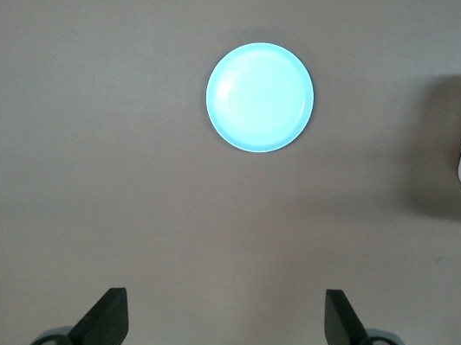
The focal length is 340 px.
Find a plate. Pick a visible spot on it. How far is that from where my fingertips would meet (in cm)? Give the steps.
Where the fingertips would meet: at (226, 308), depth ≈ 16.4 cm
Plate: at (260, 89), depth ≈ 58.5 cm
Ahead = object depth − fingertip depth = 58.5 − 16.4 = 42.1 cm
Right of the fingertips ≈ 3.3 cm
Down from the fingertips ≈ -22.3 cm
Straight-line distance = √(ahead² + right² + down²) = √(42.1² + 3.3² + (-22.3)²) = 47.8 cm
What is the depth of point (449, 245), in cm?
63.5
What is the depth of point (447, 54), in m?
0.565
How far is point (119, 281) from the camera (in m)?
0.686
